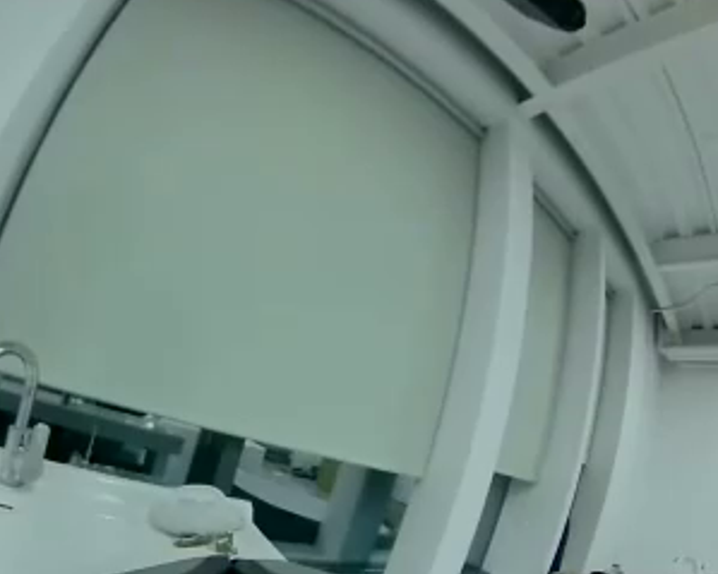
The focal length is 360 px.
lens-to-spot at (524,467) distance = 1.83 m
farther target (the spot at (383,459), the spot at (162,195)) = the spot at (383,459)
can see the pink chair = 0
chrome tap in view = 1
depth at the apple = not in frame
